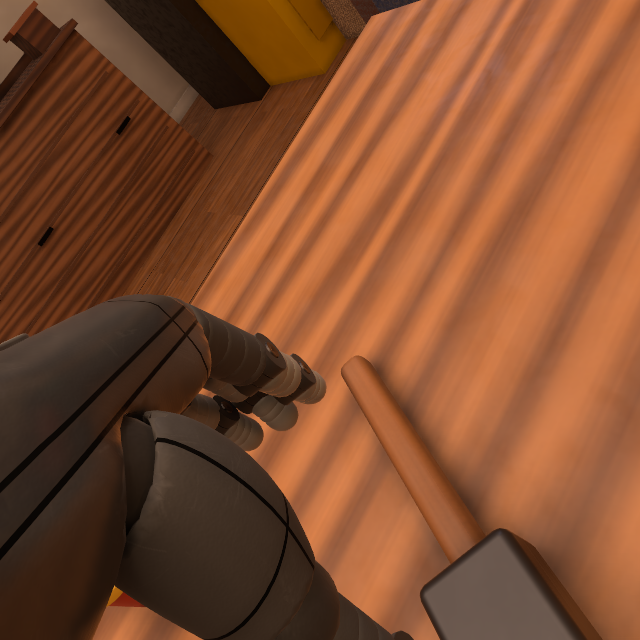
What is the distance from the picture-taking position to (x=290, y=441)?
1.351 feet

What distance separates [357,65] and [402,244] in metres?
0.32

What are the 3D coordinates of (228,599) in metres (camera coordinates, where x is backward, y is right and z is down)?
(-0.076, -0.013, 0.039)

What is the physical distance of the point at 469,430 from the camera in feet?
1.06

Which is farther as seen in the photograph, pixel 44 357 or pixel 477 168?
pixel 477 168

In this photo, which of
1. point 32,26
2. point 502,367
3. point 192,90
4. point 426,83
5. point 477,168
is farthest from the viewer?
point 192,90

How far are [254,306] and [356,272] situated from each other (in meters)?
0.12

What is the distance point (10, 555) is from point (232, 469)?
0.03 metres

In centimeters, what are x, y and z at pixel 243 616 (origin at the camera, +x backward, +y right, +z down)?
(-7.7, -1.1, 4.3)

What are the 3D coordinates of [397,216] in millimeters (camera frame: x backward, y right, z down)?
(-464, 67, -89)

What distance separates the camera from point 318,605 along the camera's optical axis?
0.281ft

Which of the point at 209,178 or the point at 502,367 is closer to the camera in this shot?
the point at 502,367

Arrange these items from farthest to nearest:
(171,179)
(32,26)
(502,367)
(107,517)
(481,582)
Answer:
1. (171,179)
2. (32,26)
3. (502,367)
4. (481,582)
5. (107,517)

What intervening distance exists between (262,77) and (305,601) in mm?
3114

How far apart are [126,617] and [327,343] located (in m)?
0.27

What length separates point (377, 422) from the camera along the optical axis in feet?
1.12

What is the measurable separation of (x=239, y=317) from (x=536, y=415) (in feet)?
1.04

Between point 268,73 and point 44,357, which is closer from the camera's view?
point 44,357

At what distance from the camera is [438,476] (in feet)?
0.98

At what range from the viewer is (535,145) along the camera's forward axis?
403 mm

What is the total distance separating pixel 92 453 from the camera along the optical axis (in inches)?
2.53

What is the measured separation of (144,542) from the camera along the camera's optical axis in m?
0.07

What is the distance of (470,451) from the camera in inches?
12.45
